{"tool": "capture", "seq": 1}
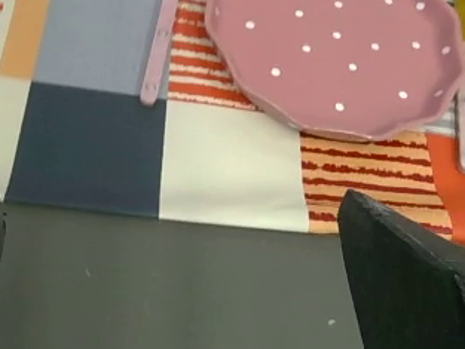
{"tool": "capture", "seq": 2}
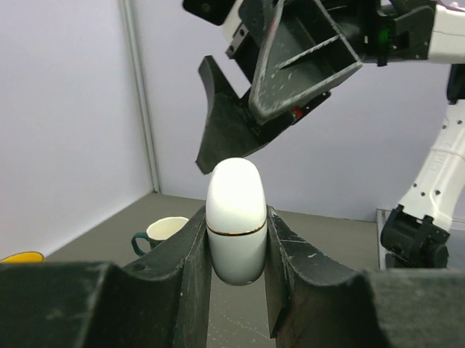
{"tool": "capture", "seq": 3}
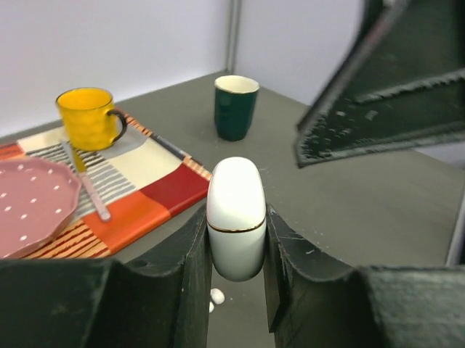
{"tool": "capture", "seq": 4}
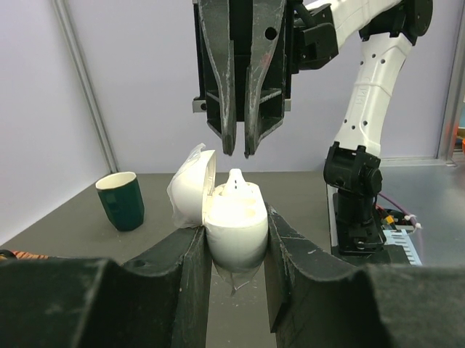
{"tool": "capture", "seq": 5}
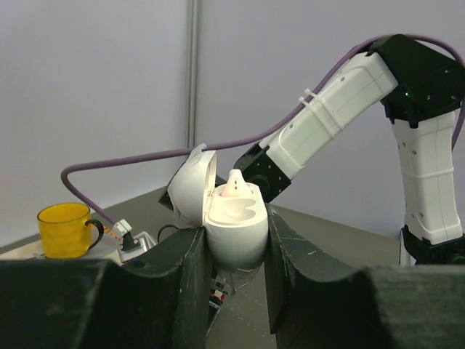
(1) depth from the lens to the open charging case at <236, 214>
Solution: 0.106 m
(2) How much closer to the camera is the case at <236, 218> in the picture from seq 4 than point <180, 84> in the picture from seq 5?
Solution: 0.854 m
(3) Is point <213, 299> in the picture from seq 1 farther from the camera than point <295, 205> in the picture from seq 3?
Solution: no
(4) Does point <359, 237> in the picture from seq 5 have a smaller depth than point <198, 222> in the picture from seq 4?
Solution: no
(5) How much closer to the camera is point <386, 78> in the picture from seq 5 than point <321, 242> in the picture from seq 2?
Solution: 0.328 m
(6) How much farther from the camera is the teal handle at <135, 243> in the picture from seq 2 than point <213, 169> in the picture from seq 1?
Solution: 0.191 m
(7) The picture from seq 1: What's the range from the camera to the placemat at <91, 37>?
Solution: 0.400 m
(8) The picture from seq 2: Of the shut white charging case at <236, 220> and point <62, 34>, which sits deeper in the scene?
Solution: point <62, 34>
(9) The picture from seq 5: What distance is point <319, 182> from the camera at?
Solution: 0.849 m
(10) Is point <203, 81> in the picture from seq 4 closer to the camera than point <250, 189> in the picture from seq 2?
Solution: no
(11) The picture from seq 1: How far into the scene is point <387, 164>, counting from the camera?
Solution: 0.408 m
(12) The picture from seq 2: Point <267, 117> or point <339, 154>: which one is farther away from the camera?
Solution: point <339, 154>
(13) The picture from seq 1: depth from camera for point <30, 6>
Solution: 0.400 m
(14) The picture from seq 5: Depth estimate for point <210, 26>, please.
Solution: 0.919 m
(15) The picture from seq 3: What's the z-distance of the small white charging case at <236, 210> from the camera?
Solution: 0.105 m
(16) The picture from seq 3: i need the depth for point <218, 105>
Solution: 0.544 m
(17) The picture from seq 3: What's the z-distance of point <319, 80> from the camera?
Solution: 0.782 m
